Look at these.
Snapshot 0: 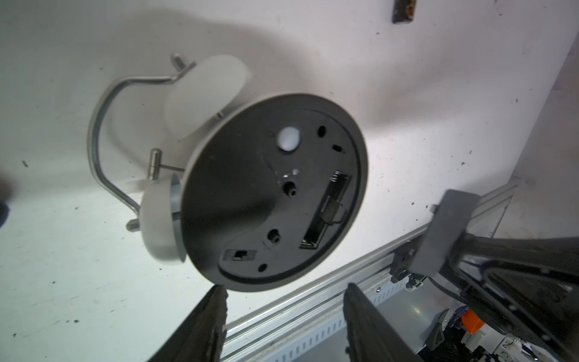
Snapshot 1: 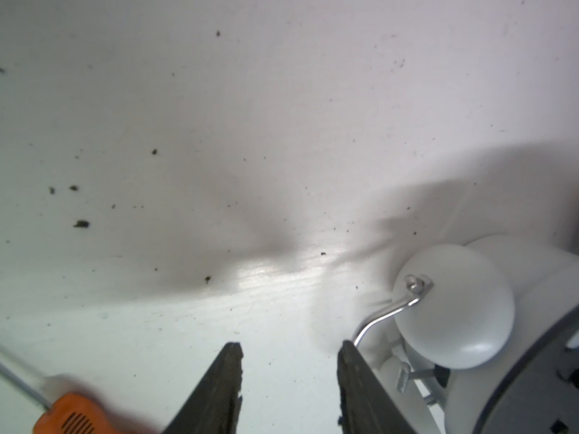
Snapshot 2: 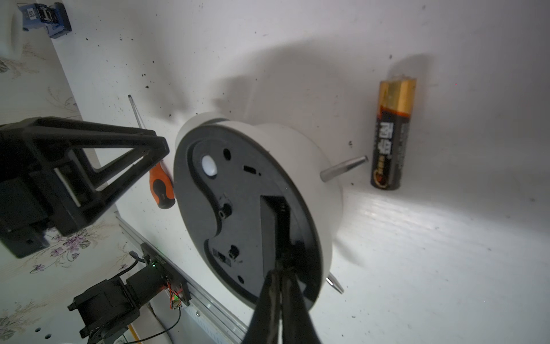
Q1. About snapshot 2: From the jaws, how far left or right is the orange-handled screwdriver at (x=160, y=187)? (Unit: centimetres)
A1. left 16.1 centimetres

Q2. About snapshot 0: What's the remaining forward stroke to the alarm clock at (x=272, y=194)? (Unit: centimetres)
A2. 3.4 centimetres

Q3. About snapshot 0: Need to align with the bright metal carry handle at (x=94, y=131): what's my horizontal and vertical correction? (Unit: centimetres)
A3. left 10.5 centimetres; up 6.0 centimetres

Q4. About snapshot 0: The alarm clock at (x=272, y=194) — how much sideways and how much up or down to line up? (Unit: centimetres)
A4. left 0.8 centimetres; up 3.0 centimetres

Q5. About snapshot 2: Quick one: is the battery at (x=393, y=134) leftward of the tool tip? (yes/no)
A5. no

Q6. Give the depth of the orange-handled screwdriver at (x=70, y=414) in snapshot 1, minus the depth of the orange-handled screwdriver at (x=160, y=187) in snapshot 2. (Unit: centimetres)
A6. -15.7 centimetres

